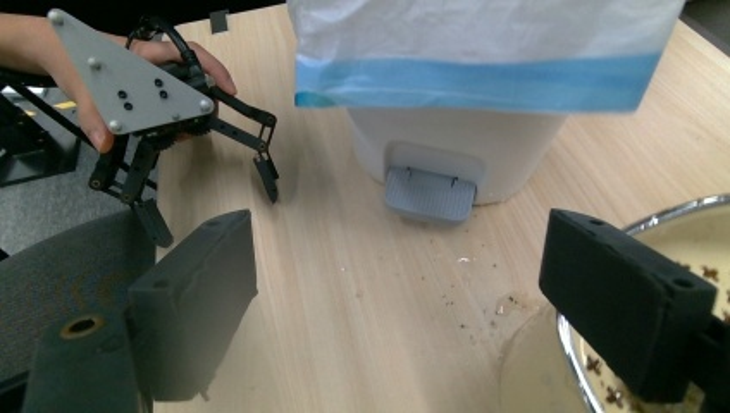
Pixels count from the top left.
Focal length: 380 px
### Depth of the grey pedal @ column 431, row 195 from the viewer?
289 mm

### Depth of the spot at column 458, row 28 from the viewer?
144 mm

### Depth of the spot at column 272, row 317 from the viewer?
274 mm

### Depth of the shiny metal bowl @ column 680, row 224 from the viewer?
164 mm

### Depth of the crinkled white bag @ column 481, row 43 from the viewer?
142 mm

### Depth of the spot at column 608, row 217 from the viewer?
305 mm

